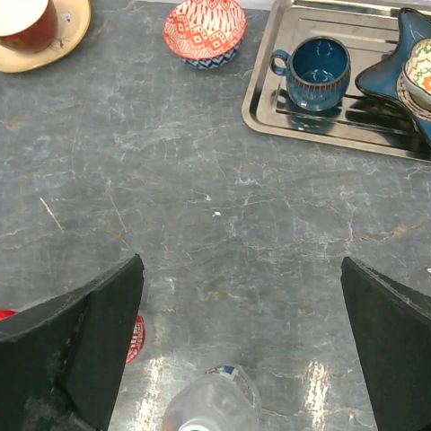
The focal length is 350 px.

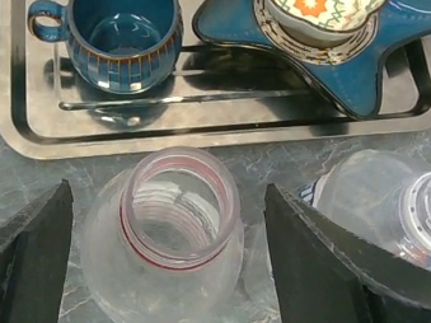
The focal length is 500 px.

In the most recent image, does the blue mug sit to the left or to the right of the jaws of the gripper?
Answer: left
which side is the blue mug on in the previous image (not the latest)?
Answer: right
